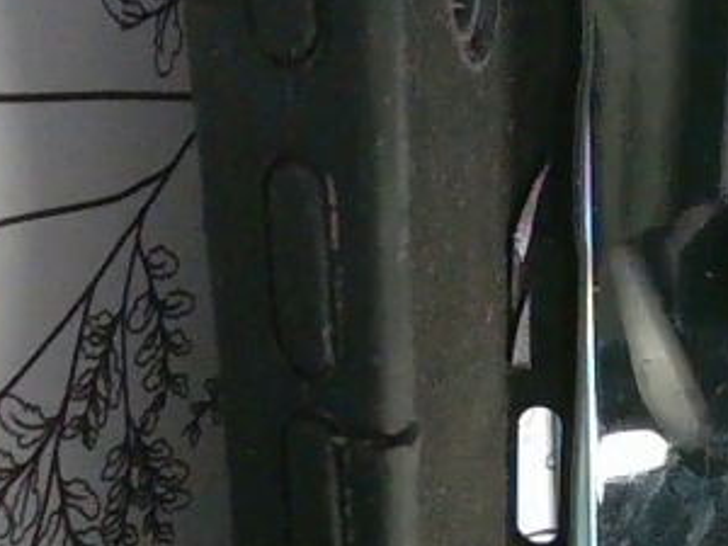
Prompt: please estimate depth for point (x=173, y=214)
Reply in plain English.
Response: The camera is 82 millimetres from point (x=173, y=214).

Prompt: Please compute the straight-line distance between point (x=311, y=374) and point (x=571, y=47). Reply in plain English.
Response: About 73 millimetres.

Prompt: Could you tell me how far apart point (x=265, y=132) and point (x=447, y=100) really are? Reply in plain English.
Response: Close to 44 millimetres.

Prompt: How far into the scene is point (x=40, y=377), counting from the camera? Reply in plain English.
Response: It's 72 millimetres away.

